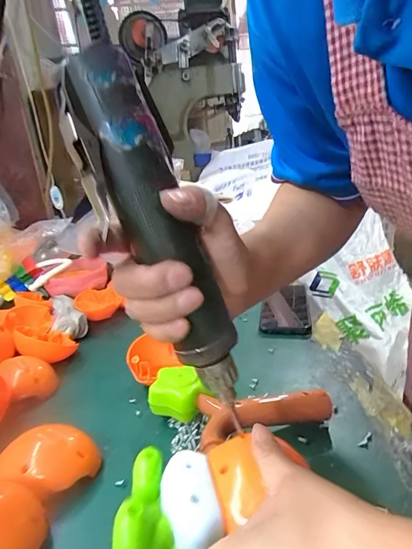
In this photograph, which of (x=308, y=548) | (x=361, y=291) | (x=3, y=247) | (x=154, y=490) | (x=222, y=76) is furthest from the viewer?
(x=222, y=76)

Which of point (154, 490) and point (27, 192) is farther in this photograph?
point (27, 192)

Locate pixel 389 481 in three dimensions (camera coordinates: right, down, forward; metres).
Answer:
(0.151, 0.171, 0.294)

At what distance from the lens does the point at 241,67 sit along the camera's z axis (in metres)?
1.73

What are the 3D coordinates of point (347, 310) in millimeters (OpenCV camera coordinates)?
(429, 110, 1081)

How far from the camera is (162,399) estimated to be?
0.36 m

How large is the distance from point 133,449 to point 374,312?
3.086ft

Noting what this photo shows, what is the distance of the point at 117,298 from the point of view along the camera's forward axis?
0.62 meters

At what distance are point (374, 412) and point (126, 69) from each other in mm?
376

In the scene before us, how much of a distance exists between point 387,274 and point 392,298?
0.08m

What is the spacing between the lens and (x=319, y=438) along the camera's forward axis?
1.097 ft

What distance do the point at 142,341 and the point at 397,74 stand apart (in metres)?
0.38

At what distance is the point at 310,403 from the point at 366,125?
0.26 metres

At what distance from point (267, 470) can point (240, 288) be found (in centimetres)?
11.0

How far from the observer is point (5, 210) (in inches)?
40.28

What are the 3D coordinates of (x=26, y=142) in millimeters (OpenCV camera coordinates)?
(-488, -358, 966)

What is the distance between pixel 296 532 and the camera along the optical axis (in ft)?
0.50

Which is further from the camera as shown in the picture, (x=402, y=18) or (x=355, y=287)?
(x=355, y=287)

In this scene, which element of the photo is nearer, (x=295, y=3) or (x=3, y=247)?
(x=295, y=3)

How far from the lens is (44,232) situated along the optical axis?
30.34 inches

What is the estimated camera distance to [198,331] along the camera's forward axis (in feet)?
0.70

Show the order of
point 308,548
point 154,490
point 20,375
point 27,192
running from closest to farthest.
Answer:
point 308,548 < point 154,490 < point 20,375 < point 27,192

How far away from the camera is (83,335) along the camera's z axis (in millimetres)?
564
